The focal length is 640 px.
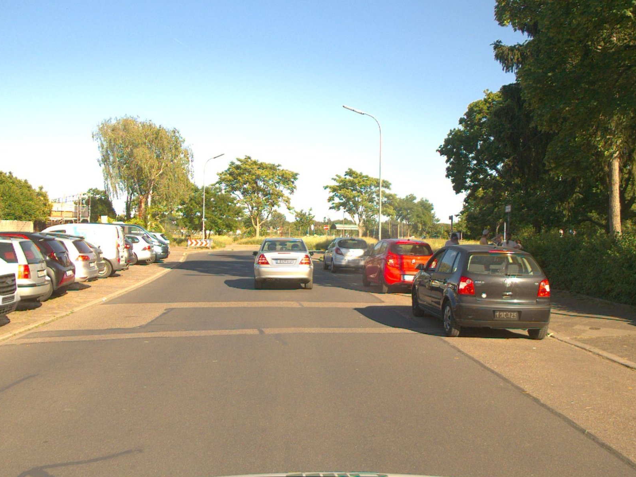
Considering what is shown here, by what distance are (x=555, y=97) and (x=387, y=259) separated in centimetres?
580

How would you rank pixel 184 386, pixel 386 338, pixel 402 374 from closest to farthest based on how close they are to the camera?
pixel 184 386
pixel 402 374
pixel 386 338

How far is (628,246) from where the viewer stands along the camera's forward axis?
14.7 metres

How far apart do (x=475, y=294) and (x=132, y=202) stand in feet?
222

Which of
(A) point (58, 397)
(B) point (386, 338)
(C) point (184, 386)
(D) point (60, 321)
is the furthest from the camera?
(D) point (60, 321)

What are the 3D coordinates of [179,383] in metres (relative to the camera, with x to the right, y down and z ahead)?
(-1.51, 1.51, 6.97)

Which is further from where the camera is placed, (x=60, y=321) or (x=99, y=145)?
(x=99, y=145)

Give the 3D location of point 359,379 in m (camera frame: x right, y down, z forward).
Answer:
(0.46, 1.49, 7.17)

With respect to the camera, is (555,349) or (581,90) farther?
(581,90)

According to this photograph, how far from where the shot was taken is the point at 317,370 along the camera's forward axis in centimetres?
763

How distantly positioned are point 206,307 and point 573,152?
11009mm

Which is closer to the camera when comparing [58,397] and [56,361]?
[58,397]

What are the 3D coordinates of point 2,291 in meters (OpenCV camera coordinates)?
(-5.37, 0.87, 10.80)

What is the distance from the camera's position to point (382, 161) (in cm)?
3931

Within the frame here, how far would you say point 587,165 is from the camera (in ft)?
67.1

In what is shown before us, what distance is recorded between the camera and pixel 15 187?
109 ft

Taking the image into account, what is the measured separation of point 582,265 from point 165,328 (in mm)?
10924

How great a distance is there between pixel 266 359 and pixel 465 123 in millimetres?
50401

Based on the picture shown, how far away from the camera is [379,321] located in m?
12.1

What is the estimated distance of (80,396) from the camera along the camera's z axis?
649 cm

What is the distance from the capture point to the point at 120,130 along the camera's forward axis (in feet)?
215

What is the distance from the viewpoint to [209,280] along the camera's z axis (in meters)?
22.3

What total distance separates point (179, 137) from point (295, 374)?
59669mm
